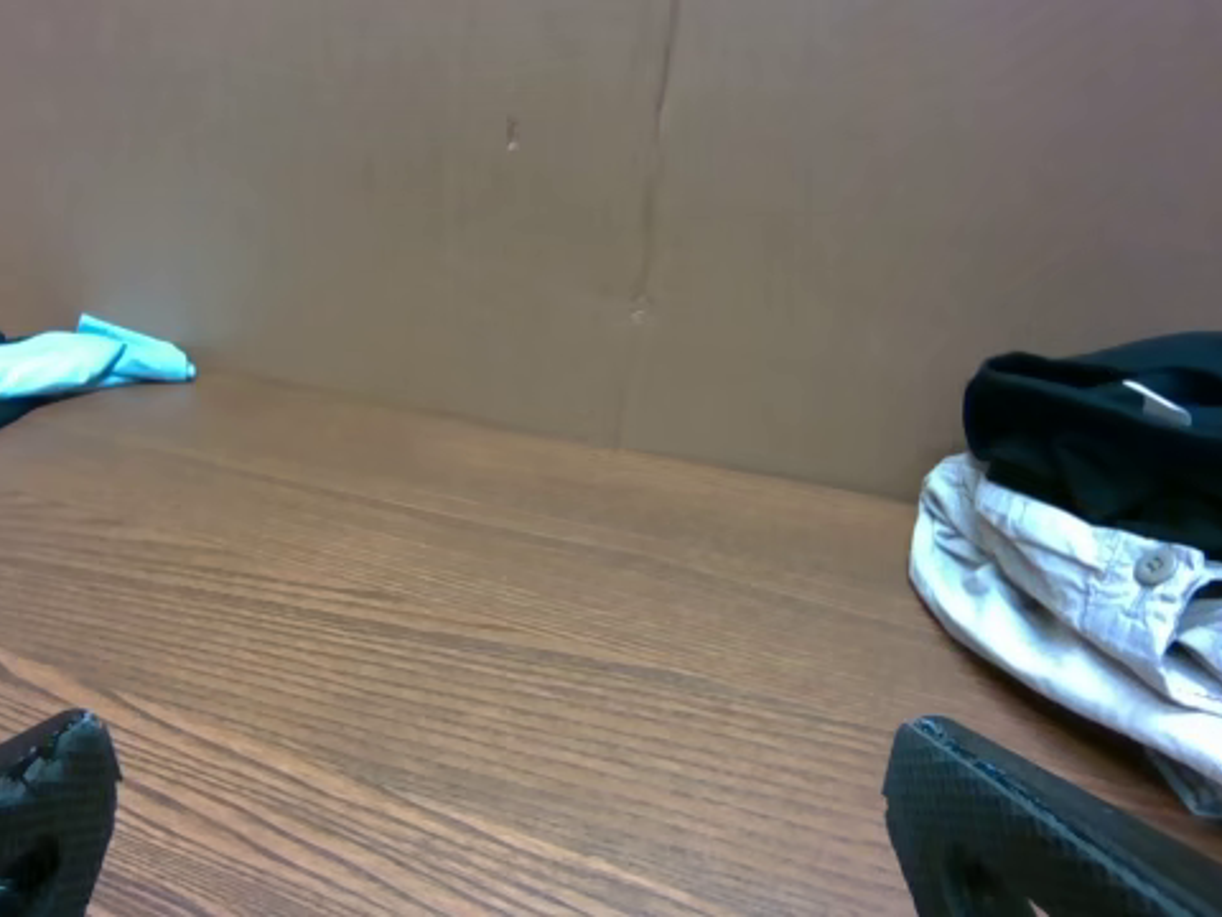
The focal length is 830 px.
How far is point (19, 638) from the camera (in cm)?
40.0
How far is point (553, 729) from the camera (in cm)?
36.6
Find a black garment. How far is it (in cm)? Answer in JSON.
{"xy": [1205, 485], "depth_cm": 33.4}
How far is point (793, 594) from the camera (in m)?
0.474
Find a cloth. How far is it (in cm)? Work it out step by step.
Pixel: (1052, 589)
Edges: (1093, 718), (1194, 547)
Apparent span = sqrt((1194 - 1093)^2 + (718 - 547)^2) = 199 px
Actual span ≈ 8.2 cm
Depth = focal length * actual span / apparent span = 830 * 8.2 / 199 = 34.2 cm
